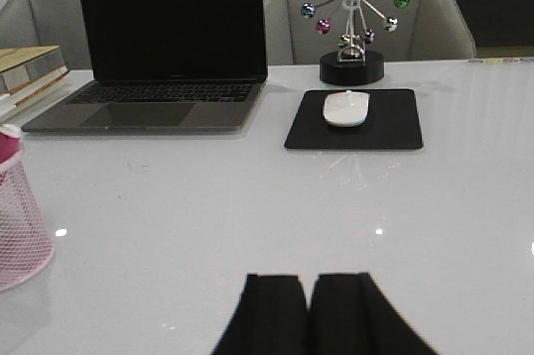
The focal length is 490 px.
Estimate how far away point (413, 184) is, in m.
0.49
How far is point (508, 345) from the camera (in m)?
0.31
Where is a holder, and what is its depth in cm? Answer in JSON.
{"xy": [15, 242], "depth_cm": 38.2}
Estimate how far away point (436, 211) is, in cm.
44.7
